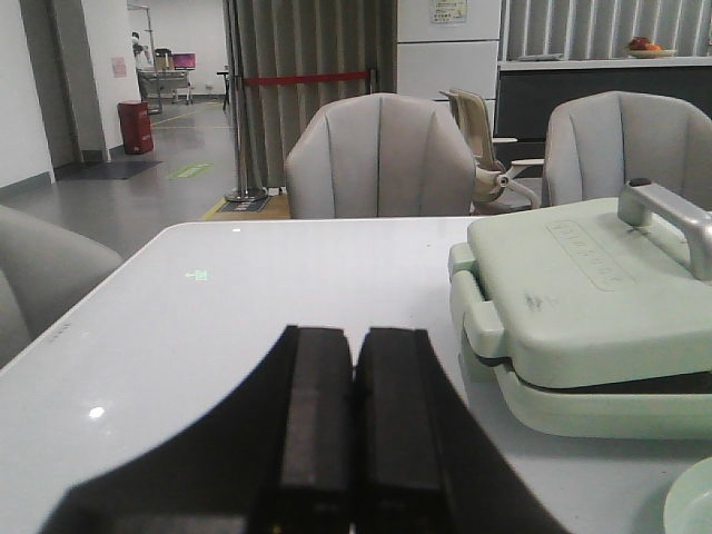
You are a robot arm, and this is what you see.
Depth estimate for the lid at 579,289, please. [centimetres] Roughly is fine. 39 cm
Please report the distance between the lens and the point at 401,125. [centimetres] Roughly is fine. 128 cm
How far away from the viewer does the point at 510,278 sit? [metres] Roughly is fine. 0.43 m
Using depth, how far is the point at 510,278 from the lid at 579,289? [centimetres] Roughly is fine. 5 cm
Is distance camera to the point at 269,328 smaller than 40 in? yes
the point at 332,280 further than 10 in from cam yes
